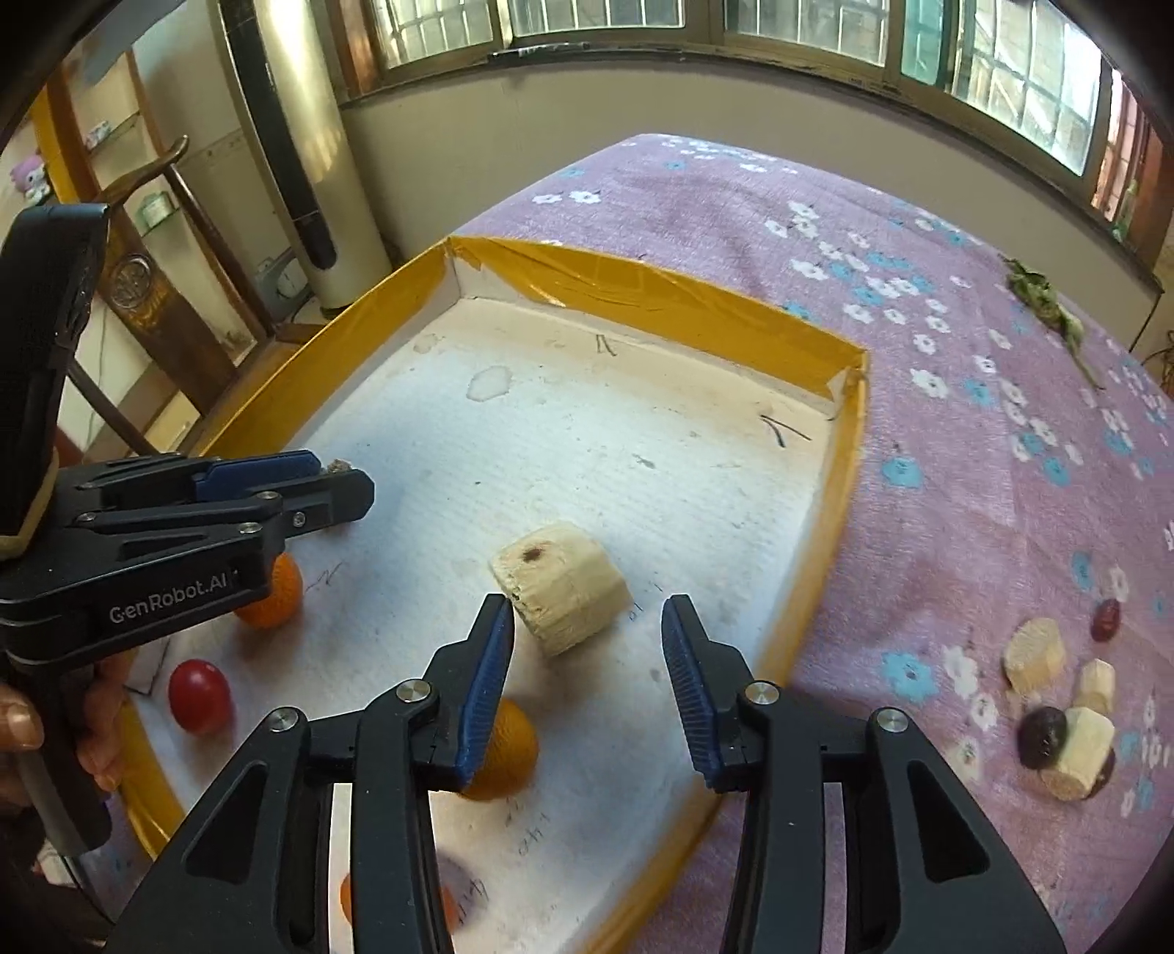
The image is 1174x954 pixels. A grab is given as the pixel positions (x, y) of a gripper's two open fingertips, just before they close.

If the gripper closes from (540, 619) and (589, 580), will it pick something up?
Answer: No

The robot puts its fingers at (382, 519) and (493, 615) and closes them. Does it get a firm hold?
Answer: No

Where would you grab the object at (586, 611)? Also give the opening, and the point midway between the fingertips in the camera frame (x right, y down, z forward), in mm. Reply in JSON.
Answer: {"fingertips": [[500, 650], [627, 550]], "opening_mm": 52, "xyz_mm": [-6, 35, 139]}

